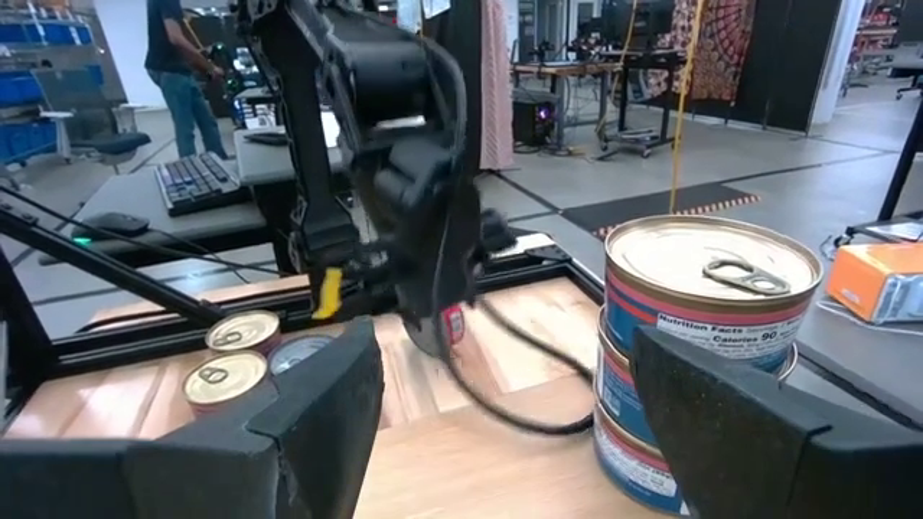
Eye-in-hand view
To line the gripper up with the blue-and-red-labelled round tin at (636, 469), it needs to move 6.9cm to the right.
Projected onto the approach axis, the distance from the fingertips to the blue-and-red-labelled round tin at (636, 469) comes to 7.5cm.
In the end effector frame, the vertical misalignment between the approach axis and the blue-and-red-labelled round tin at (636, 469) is 11.4cm down.
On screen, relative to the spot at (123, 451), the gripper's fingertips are higher.
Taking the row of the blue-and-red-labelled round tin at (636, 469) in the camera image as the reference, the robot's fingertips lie above it.
